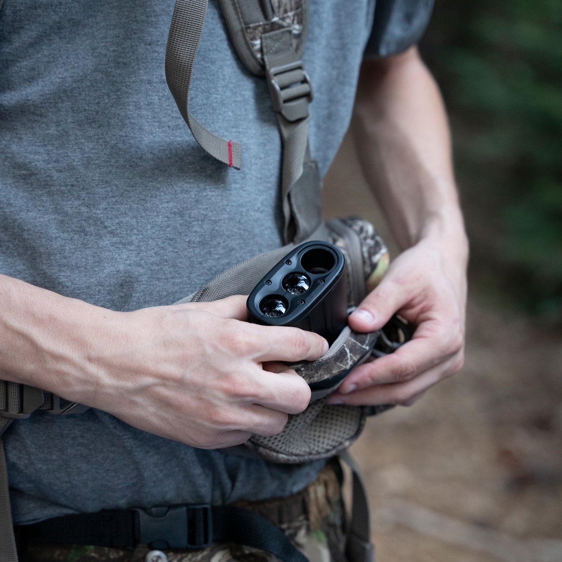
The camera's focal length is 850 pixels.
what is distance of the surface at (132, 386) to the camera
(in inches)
~21.0 in
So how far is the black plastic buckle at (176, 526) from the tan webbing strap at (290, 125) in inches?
~12.1 in
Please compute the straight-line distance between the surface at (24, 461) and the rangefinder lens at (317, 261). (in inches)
~9.7 in
